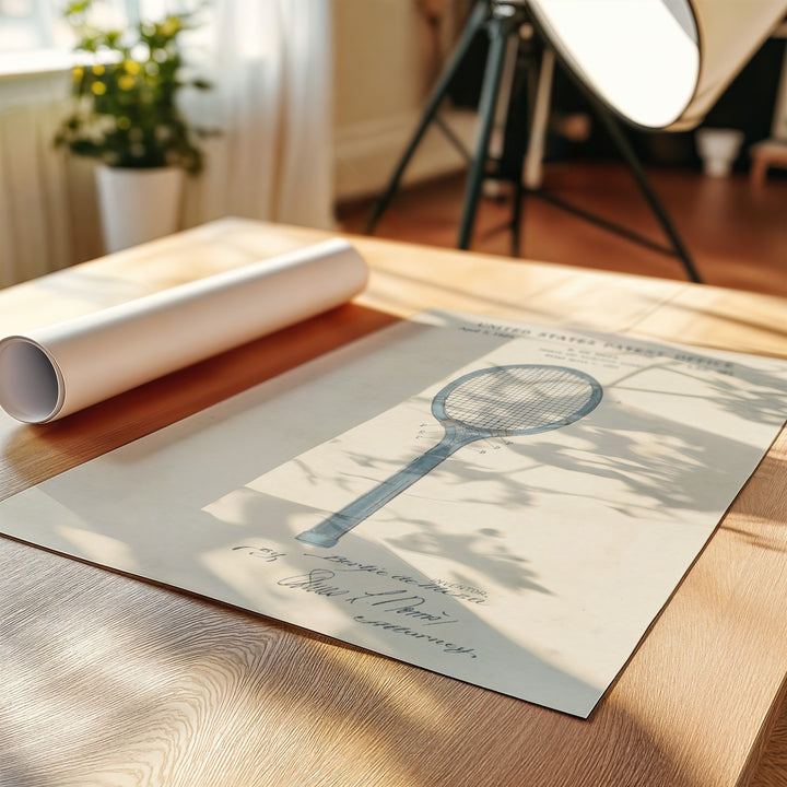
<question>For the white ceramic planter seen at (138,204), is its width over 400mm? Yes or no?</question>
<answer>No</answer>
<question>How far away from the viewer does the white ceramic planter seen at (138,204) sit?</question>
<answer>Roughly 123.4in</answer>
